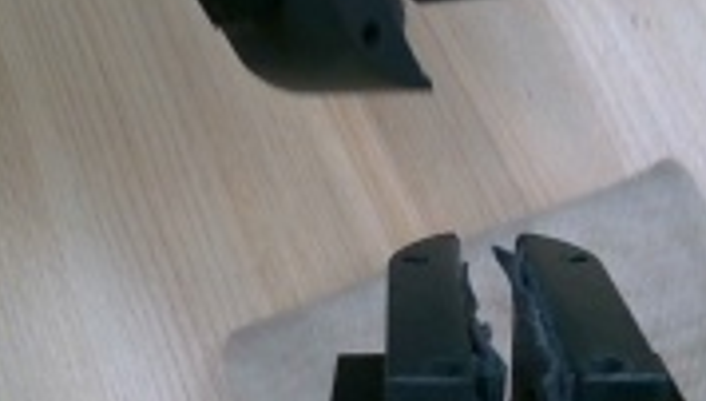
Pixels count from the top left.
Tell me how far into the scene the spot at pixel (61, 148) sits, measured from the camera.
~0.190 m
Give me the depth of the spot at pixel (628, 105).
~0.179 m
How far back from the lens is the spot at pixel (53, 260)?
~0.179 m
